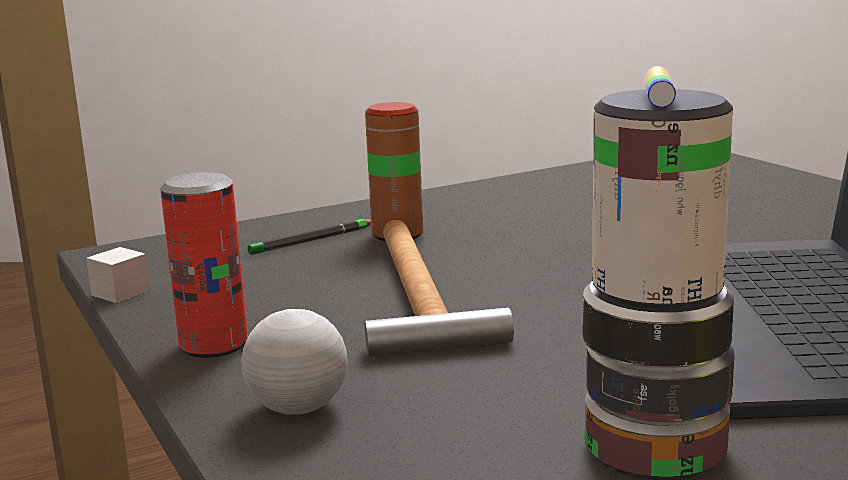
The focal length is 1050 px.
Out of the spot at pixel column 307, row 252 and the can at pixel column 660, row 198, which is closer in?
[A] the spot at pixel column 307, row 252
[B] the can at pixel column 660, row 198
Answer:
B
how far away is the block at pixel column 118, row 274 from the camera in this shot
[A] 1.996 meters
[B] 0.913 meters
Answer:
B
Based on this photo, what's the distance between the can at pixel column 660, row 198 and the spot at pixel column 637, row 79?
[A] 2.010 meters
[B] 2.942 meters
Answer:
B
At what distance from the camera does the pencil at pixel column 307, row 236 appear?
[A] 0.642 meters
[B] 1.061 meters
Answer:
B
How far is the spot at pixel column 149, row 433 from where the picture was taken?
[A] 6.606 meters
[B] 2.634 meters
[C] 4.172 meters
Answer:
B
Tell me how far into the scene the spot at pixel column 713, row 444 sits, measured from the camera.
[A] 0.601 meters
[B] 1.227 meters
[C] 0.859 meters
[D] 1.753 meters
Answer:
A
